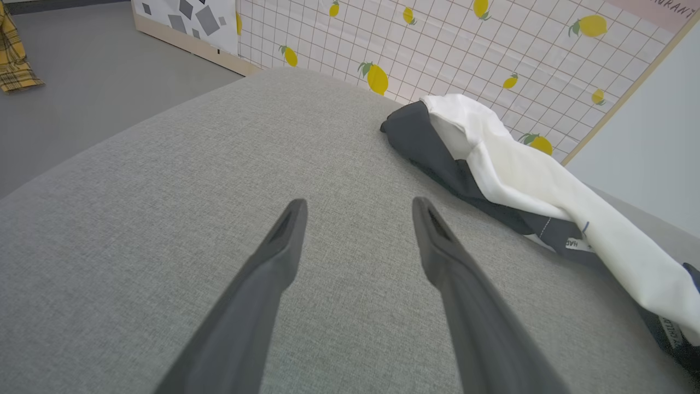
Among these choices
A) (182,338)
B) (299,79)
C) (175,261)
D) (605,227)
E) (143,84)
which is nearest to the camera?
(182,338)

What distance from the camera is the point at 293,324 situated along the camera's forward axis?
16.3cm

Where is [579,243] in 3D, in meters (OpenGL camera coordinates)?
(0.200, -0.050, -0.227)

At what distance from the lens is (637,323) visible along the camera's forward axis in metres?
0.218

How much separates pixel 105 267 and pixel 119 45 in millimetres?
1335

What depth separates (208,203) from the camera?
207mm

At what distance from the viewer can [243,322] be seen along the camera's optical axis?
6.1cm

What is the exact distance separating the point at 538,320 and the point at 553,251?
8.6 centimetres

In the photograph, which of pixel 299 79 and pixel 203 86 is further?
pixel 203 86

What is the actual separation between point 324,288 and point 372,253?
0.047m

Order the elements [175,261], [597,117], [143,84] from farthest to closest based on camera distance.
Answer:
[143,84]
[597,117]
[175,261]

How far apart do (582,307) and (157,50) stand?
148.1cm

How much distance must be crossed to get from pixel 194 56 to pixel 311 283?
4.209ft

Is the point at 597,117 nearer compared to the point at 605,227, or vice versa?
the point at 605,227

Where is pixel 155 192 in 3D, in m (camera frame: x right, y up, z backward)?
(-0.153, -0.005, -0.206)

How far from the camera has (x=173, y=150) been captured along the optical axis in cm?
24.2

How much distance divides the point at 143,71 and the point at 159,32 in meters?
0.285

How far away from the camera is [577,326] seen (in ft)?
0.665

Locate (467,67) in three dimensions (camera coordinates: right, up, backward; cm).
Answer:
(35.3, 36.2, -80.2)

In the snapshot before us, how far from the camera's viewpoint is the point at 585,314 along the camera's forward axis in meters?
0.212

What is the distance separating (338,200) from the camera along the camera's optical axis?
235mm

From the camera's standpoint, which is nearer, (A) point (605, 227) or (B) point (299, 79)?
(A) point (605, 227)

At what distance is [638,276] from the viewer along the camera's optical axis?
197mm
